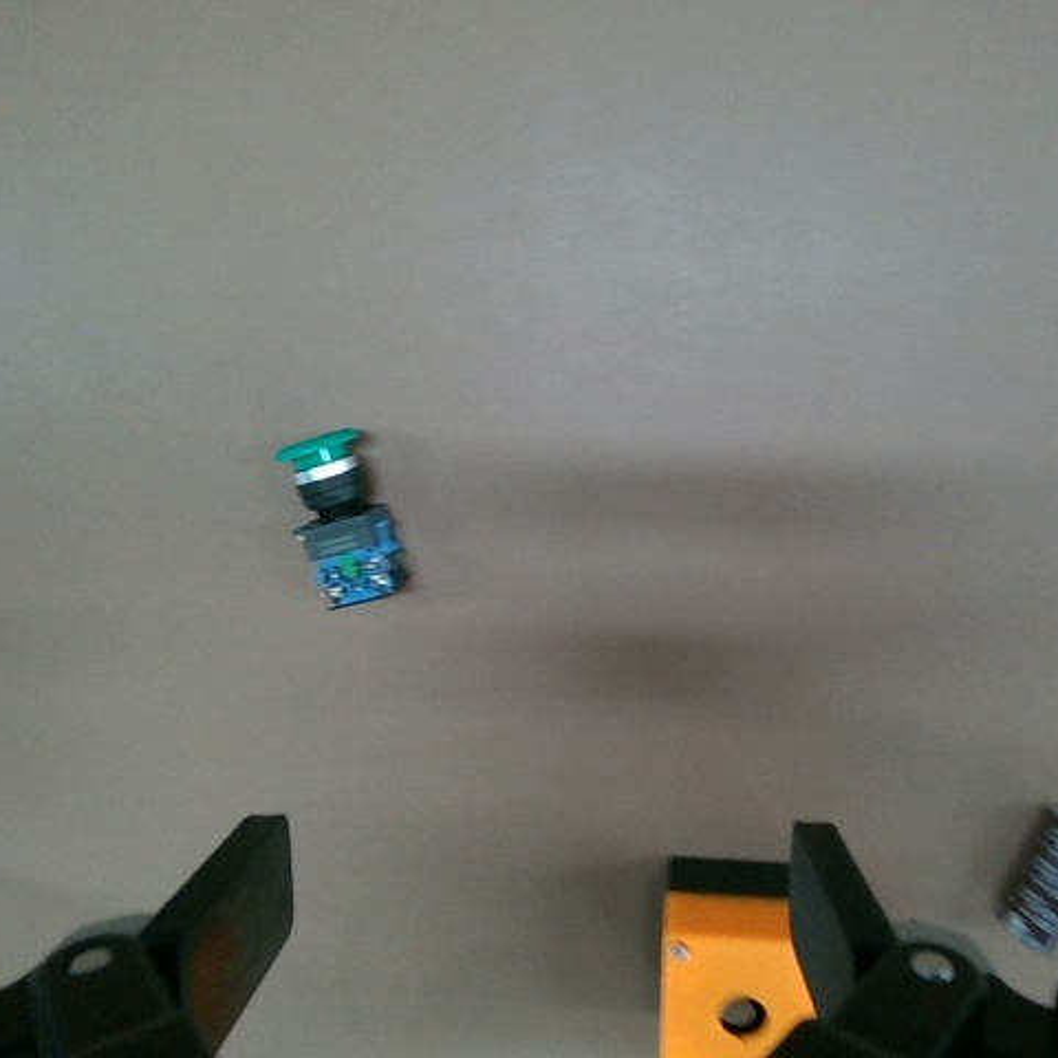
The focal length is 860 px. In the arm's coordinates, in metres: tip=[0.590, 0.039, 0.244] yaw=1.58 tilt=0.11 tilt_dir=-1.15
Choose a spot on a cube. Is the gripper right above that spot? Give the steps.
Cube: at (739, 973)
Going straight down, the gripper lands at: (630, 574)
Offset right in the picture ≈ 0.049 m
Offset up in the picture ≈ -0.166 m
Picture right, in the arm's axes = (cos(yaw), sin(yaw)) = (cos(1.58), sin(1.58)) = (-0.009, 1.000)
Picture up, in the arm's axes = (-sin(yaw), cos(yaw)) = (-1.000, -0.009)
Move = offset right × picture right + offset up × picture up = 0.049 × (-0.009, 1.000) + (-0.166) × (-1.000, -0.009) = (0.166, 0.050) m
Goal = tip + move = (0.590, 0.039) + (0.166, 0.050) = (0.756, 0.089) m
Length of the move = √(0.166² + 0.050²) = 0.173 m
Lined up (within 0.02 m)? 0.173 ≥ 0.02, so no
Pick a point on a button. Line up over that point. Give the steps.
Button: at (340, 525)
Going straight down, the gripper lands at: (630, 574)
Offset right in the picture ≈ -0.128 m
Offset up in the picture ≈ 0.029 m
Picture right, in the arm's axes = (cos(yaw), sin(yaw)) = (cos(1.58), sin(1.58)) = (-0.009, 1.000)
Picture up, in the arm's axes = (-sin(yaw), cos(yaw)) = (-1.000, -0.009)
Move = offset right × picture right + offset up × picture up = -0.128 × (-0.009, 1.000) + 0.029 × (-1.000, -0.009) = (-0.028, -0.128) m
Goal = tip + move = (0.590, 0.039) + (-0.028, -0.128) = (0.562, -0.089) m
Length of the move = √((-0.028)² + (-0.128)²) = 0.131 m
Lined up before moving (within 0.02 m)? 0.131 ≥ 0.02, so no
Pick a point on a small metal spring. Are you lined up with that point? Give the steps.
Small metal spring: at (1054, 873)
Going straight down, the gripper lands at: (630, 574)
Offset right in the picture ≈ 0.197 m
Offset up in the picture ≈ -0.137 m
Picture right, in the arm's axes = (cos(yaw), sin(yaw)) = (cos(1.58), sin(1.58)) = (-0.009, 1.000)
Picture up, in the arm's axes = (-sin(yaw), cos(yaw)) = (-1.000, -0.009)
Move = offset right × picture right + offset up × picture up = 0.197 × (-0.009, 1.000) + (-0.137) × (-1.000, -0.009) = (0.135, 0.198) m
Goal = tip + move = (0.590, 0.039) + (0.135, 0.198) = (0.725, 0.237) m
Length of the move = √(0.135² + 0.198²) = 0.240 m
Lined up (within 0.02 m)? 0.240 ≥ 0.02, so no
